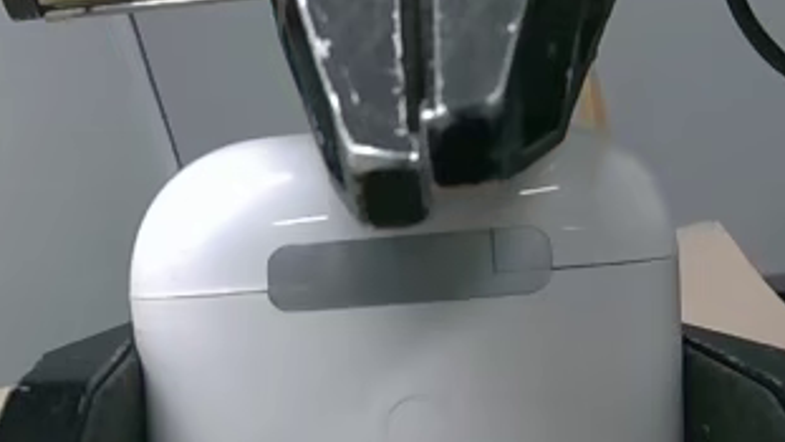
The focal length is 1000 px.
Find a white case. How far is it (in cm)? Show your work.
Location: (367, 438)
Edges: (145, 373), (679, 352)
Size in the image = sqrt((679 - 145)**2 + (373 - 352)**2) = 534 px
Real size ~ 4.8 cm
Depth = focal length * real size / size in the image = 1000 * 4.8 / 534 = 9.0 cm
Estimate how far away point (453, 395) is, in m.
0.085
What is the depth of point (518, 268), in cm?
8.4
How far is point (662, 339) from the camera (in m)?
0.087
